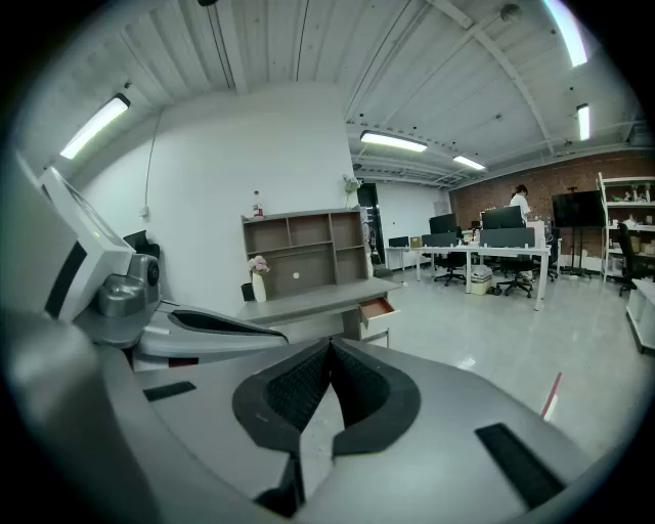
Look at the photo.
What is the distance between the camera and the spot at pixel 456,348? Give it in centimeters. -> 106.7 cm
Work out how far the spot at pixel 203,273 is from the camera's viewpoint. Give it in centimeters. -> 102.9 cm
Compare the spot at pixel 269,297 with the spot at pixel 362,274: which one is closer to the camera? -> the spot at pixel 269,297
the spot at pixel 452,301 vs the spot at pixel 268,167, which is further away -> the spot at pixel 452,301
